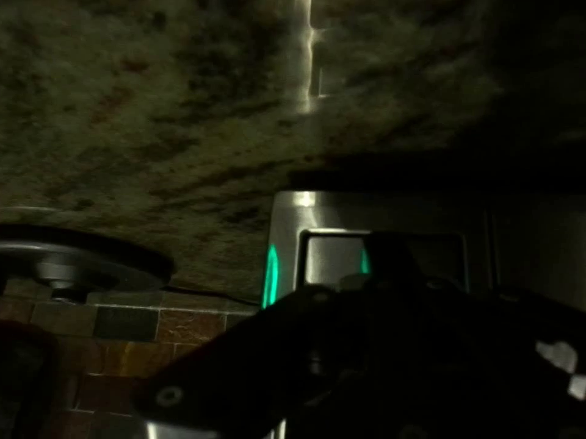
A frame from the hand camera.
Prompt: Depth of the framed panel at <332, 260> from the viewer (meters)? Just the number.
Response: 0.191

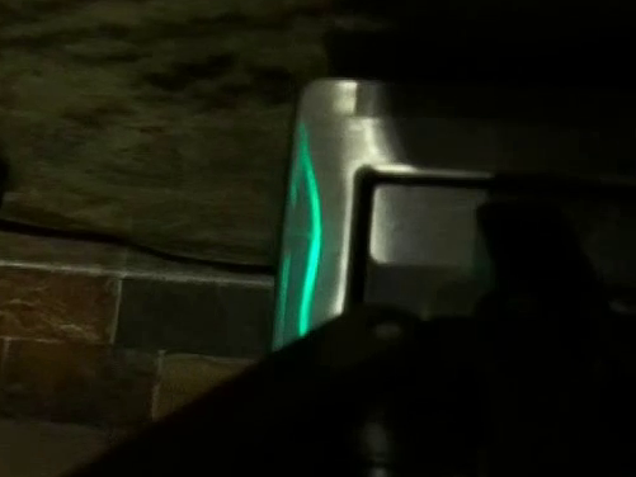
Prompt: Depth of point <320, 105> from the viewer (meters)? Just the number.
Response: 0.194

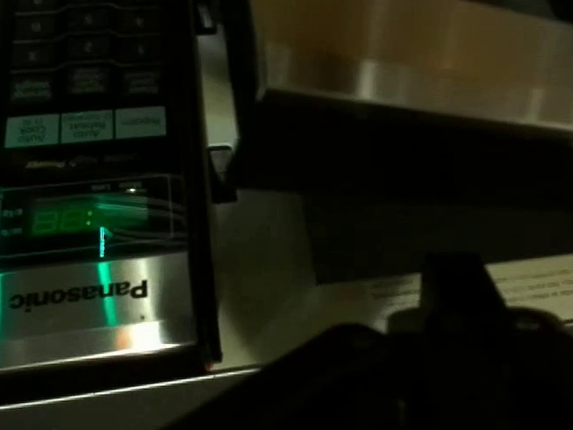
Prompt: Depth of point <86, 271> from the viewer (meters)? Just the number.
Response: 0.233

